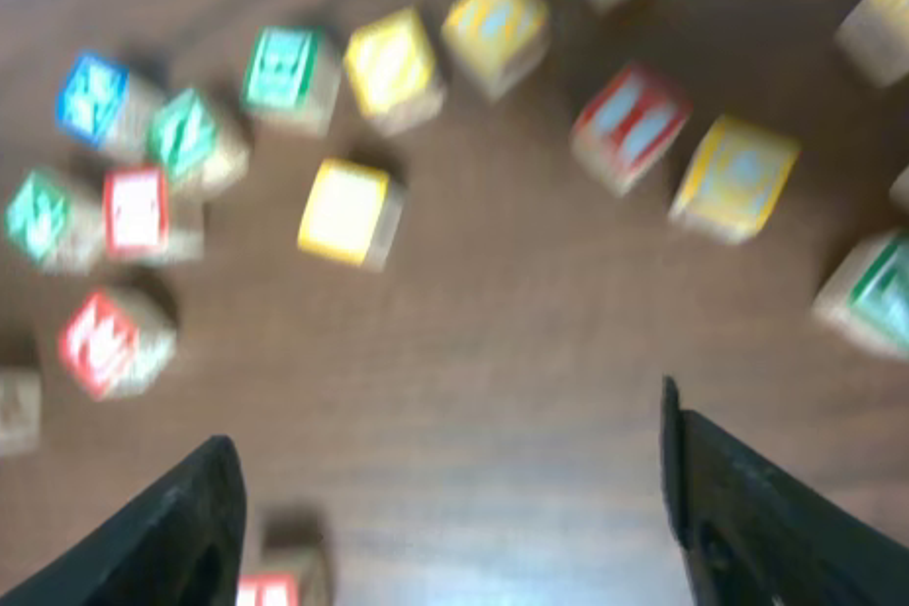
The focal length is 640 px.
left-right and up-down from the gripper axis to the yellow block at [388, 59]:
0.8in to the left / 1.4in up
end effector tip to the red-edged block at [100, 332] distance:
8.8in
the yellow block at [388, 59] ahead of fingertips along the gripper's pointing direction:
7.6in
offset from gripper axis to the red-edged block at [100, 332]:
5.6in to the left / 2.8in down
